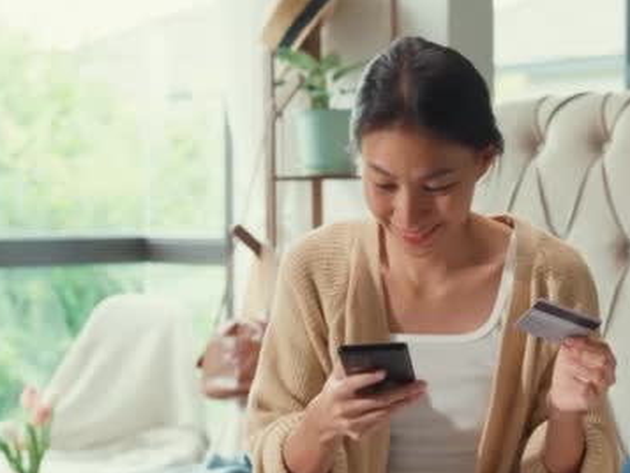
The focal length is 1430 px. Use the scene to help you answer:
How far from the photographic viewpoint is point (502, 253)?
1.91 metres

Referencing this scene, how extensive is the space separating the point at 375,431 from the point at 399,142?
37 cm

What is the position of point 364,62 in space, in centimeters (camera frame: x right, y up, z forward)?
(13, 47, 386)

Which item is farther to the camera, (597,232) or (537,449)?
(597,232)

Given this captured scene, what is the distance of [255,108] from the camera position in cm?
402

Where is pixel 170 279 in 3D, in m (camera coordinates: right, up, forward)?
(-0.47, -0.14, 4.72)

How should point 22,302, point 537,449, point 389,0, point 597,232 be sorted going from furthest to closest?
point 22,302 → point 389,0 → point 597,232 → point 537,449

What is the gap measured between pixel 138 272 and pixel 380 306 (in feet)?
9.75

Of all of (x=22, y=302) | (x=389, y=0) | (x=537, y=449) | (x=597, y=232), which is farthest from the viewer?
(x=22, y=302)

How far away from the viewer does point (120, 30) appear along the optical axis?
15.0 feet

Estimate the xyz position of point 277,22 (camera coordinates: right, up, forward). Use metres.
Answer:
(-0.10, 0.56, 3.77)

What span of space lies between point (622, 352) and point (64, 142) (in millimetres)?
2485

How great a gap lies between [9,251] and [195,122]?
71cm

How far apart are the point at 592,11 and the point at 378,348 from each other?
12.1 feet

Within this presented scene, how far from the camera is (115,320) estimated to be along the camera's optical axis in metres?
4.17

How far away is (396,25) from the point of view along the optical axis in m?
3.71

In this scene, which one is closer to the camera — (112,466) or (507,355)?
(507,355)

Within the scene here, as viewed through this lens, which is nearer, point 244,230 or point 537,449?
point 537,449

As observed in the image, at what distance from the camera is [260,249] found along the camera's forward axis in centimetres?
389

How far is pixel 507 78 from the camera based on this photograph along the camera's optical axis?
5.15 meters

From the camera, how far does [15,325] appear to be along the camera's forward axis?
4.46m

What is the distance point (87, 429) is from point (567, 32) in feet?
7.41

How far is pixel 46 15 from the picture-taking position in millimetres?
4467
